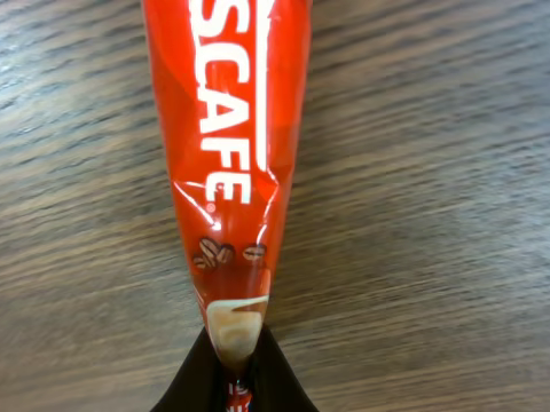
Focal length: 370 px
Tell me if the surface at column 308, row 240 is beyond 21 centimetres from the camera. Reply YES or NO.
NO

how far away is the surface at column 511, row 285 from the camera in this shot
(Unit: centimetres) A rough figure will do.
~9 centimetres

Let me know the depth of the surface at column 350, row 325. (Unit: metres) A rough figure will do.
~0.10 metres

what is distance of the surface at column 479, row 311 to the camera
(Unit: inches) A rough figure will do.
~4 inches

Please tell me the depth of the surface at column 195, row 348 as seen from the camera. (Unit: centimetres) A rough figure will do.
~8 centimetres

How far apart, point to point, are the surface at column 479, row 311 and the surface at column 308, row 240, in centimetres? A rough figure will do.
~5 centimetres

